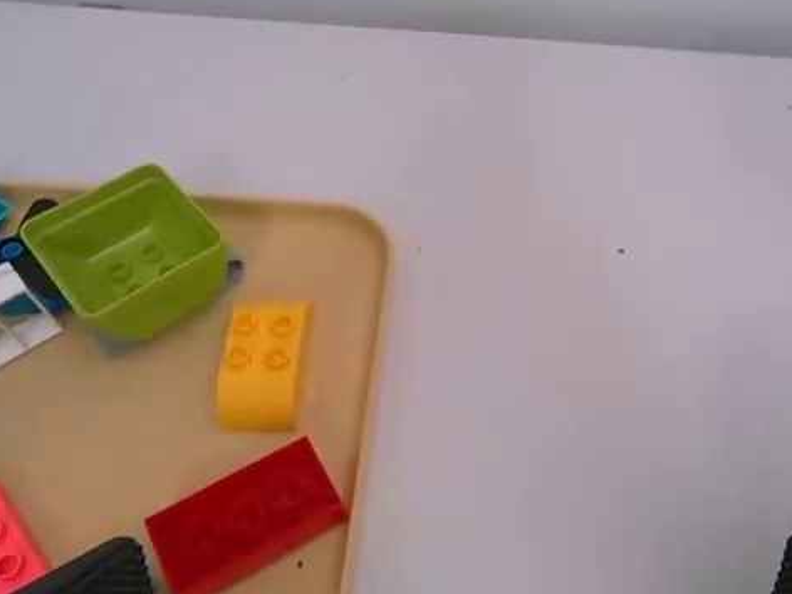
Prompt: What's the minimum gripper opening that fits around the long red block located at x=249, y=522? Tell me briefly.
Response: Something like 1.4 inches.

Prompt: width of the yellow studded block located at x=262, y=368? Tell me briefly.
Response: roughly 1.3 inches

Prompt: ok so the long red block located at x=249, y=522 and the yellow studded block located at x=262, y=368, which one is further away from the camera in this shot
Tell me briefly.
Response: I think the yellow studded block.

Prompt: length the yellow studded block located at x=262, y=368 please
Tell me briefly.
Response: Roughly 2.2 inches.

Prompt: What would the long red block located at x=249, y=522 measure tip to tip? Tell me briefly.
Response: 2.5 inches.

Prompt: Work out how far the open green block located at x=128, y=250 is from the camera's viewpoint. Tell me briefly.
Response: 11.8 inches, roughly.

